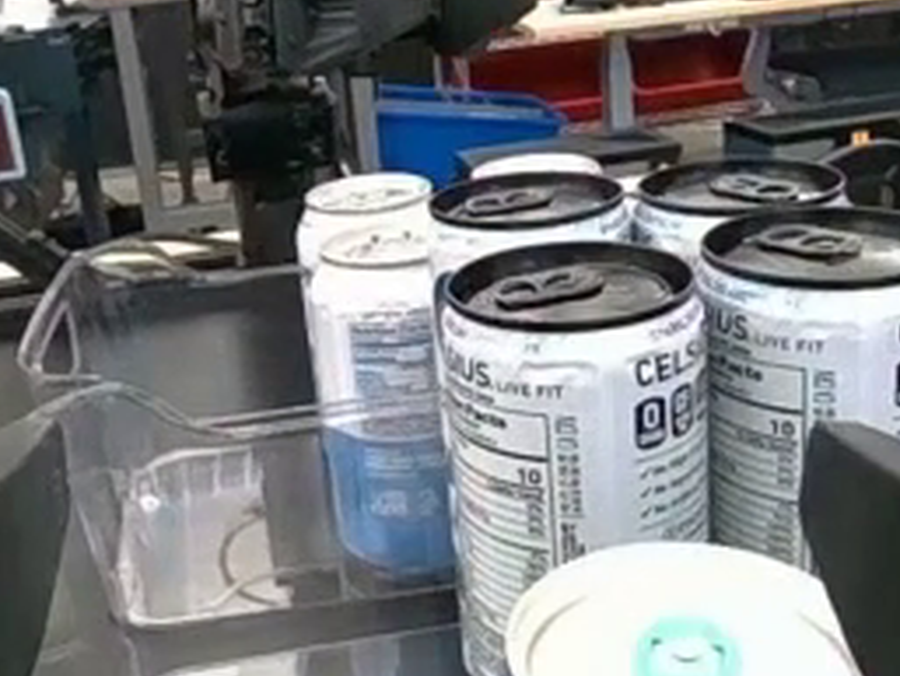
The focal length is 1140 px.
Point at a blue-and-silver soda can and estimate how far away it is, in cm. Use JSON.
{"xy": [372, 323], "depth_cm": 38.8}
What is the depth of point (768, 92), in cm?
276.4
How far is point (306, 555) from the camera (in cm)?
45.3
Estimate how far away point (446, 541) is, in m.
0.42
